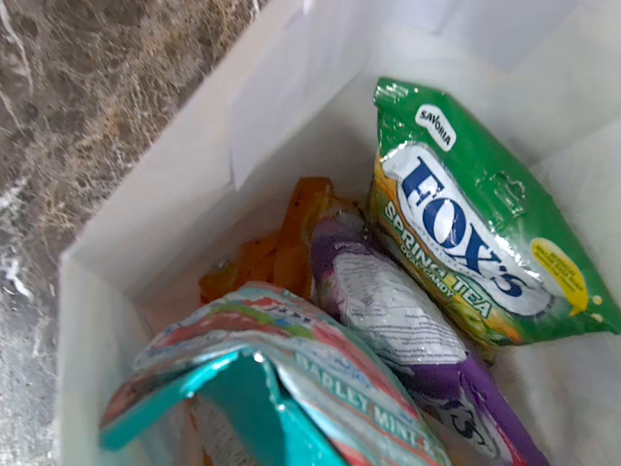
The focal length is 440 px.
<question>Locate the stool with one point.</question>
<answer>I don't see any stool in this image.</answer>
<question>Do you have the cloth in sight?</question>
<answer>No</answer>
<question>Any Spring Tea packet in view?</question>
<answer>Yes</answer>
